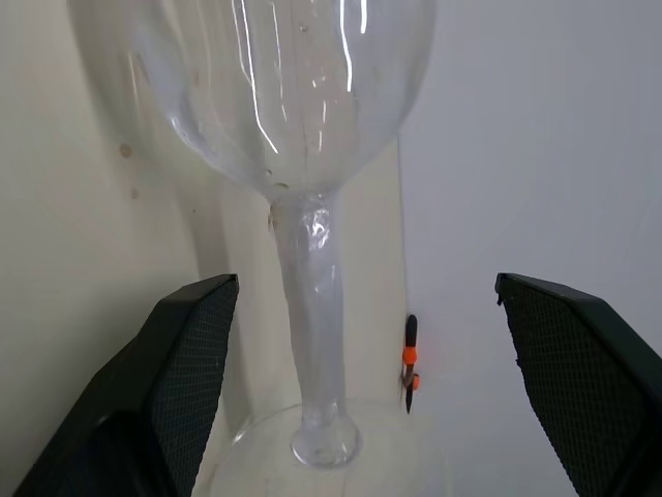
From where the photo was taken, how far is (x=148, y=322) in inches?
2.80

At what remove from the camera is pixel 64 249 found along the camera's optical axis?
8.4 centimetres

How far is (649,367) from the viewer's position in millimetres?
62

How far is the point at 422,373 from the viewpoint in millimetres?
621

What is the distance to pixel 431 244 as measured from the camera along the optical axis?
0.555m

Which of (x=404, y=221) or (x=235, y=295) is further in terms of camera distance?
(x=404, y=221)

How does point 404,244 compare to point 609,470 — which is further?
point 404,244

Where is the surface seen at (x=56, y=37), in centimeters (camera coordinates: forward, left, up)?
(8.3, 5.6, 4.4)

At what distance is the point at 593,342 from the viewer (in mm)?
67

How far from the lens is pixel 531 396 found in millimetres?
86

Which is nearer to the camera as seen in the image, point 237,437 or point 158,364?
point 158,364

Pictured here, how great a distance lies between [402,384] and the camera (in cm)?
60.0

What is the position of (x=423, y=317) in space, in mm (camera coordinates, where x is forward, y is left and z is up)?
(592, -143, -99)

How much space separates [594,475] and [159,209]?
0.110 metres

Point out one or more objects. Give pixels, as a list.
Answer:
- stem (313, 312)

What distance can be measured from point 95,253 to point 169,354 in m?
0.042

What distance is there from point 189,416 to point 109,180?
0.058m

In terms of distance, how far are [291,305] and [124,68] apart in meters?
0.076
